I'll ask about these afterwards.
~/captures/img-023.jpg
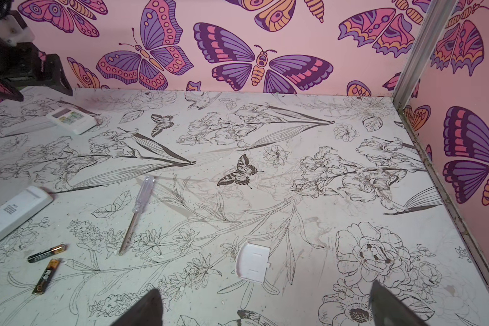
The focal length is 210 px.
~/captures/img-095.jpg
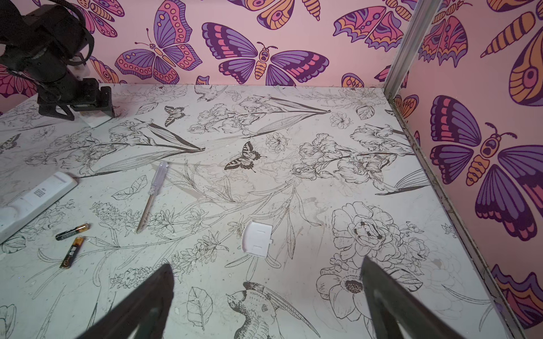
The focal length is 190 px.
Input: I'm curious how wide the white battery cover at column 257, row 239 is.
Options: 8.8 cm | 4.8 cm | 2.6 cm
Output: 4.8 cm
